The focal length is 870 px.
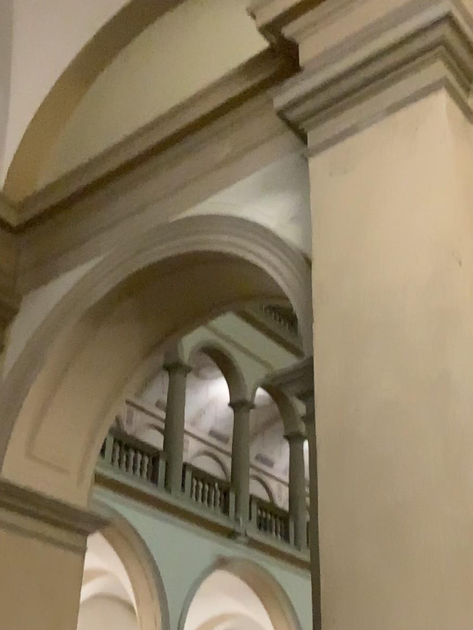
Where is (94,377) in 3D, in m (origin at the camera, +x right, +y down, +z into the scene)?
(-0.72, 0.32, 4.37)

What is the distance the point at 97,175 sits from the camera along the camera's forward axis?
4420 millimetres

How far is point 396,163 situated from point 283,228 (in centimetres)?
68

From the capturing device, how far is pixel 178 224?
12.7ft

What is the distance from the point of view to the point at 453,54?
3010 mm

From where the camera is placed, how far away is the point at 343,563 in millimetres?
2355

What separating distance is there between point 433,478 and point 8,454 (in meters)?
2.40

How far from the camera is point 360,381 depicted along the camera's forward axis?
103 inches

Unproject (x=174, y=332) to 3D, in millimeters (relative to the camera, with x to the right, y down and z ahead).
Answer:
(-314, 93, 4401)

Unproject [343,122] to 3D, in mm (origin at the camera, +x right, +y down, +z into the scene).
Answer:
(382, -678, 3139)

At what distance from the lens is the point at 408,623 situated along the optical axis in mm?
2158

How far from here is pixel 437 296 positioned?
2.56m

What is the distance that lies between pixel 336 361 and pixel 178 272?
1558 millimetres

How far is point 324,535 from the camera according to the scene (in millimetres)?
2440

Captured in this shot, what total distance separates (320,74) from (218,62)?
1.24m

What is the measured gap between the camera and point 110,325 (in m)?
4.33
